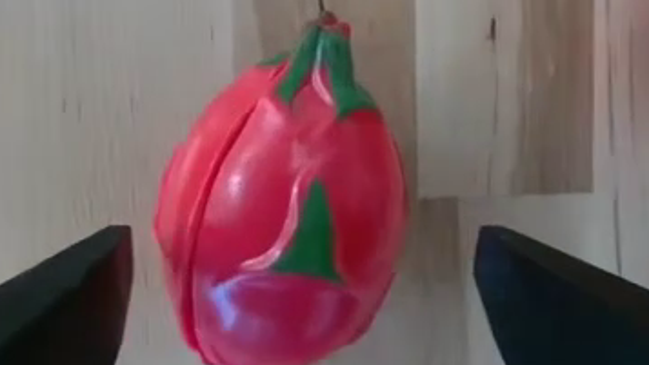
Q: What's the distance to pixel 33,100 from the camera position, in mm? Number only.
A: 126
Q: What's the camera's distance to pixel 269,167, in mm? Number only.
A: 95
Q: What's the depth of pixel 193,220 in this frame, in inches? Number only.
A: 3.8
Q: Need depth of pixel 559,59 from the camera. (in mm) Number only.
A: 141
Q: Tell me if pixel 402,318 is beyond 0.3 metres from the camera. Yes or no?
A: no
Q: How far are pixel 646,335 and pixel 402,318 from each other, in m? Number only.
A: 0.074
